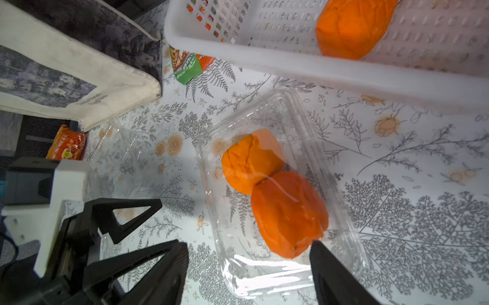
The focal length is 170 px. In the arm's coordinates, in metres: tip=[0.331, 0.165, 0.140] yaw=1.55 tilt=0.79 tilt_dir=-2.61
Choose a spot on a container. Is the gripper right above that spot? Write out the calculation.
Container: at (257, 272)
Where the gripper would land: (278, 230)
Offset right in the image ≈ -0.055 m
Offset up in the image ≈ -0.068 m
Image right, in the arm's axes = (cos(yaw), sin(yaw)) = (cos(1.55), sin(1.55)) = (0.021, 1.000)
Image up, in the arm's axes = (-sin(yaw), cos(yaw)) = (-1.000, 0.021)
Move = offset right × image right + offset up × image up = -0.055 × (0.021, 1.000) + (-0.068) × (-1.000, 0.021) = (0.067, -0.056) m
Goal = tip + move = (0.331, 0.165) + (0.067, -0.056) = (0.398, 0.109) m
Distance to move = √(0.067² + (-0.056)²) = 0.087 m
Lined up (within 0.02 m)? 0.087 ≥ 0.02, so no
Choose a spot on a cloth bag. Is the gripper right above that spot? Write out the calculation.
Cloth bag: at (62, 80)
Where the gripper would land: (278, 230)
Offset right in the image ≈ -0.391 m
Offset up in the image ≈ 0.212 m
Image right, in the arm's axes = (cos(yaw), sin(yaw)) = (cos(1.55), sin(1.55)) = (0.021, 1.000)
Image up, in the arm's axes = (-sin(yaw), cos(yaw)) = (-1.000, 0.021)
Move = offset right × image right + offset up × image up = -0.391 × (0.021, 1.000) + 0.212 × (-1.000, 0.021) = (-0.220, -0.387) m
Goal = tip + move = (0.331, 0.165) + (-0.220, -0.387) = (0.111, -0.222) m
Distance to move = √((-0.220)² + (-0.387)²) = 0.445 m
Lined up (within 0.02 m)? 0.445 ≥ 0.02, so no
